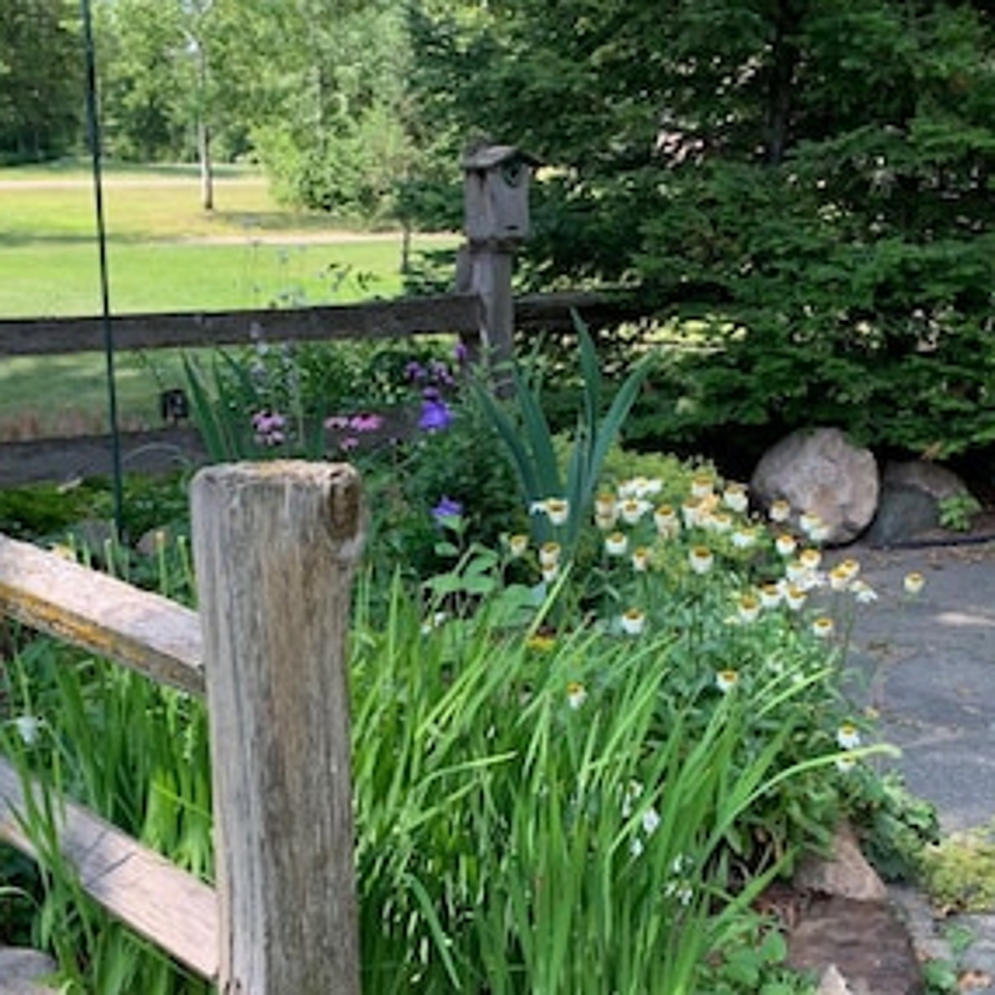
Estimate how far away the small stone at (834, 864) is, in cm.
309.2
